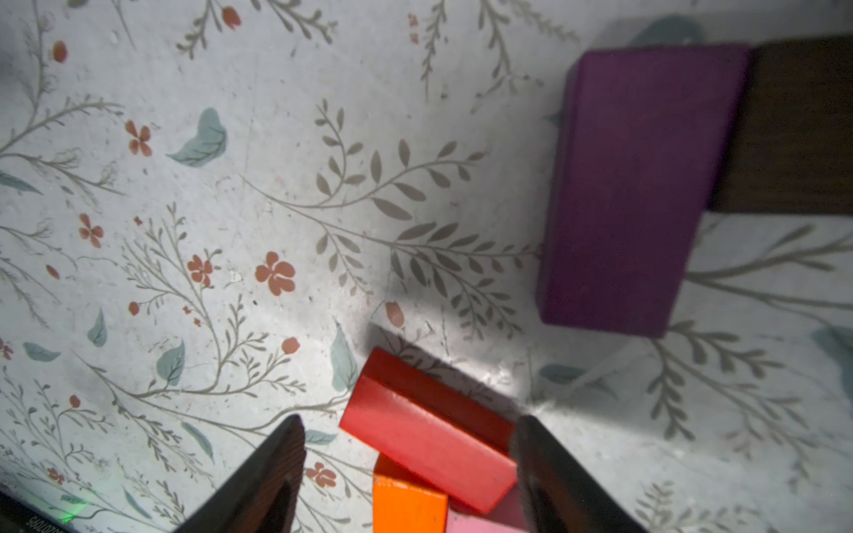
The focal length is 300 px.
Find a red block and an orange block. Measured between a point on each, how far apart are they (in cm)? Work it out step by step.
Red block: at (429, 443), depth ~ 10.1 cm
Orange block: at (409, 505), depth ~ 11.3 cm
Difference across the image ~ 3.0 cm
Depth difference = 11.3 - 10.1 = 1.2 cm
Straight-line distance = sqrt(difference across the image**2 + depth difference**2) = sqrt(3.0**2 + 1.2**2) = 3.2 cm
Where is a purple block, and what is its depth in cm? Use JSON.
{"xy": [636, 184], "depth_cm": 6.4}
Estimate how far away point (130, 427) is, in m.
0.17
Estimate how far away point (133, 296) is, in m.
0.14
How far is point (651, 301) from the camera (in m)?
0.07
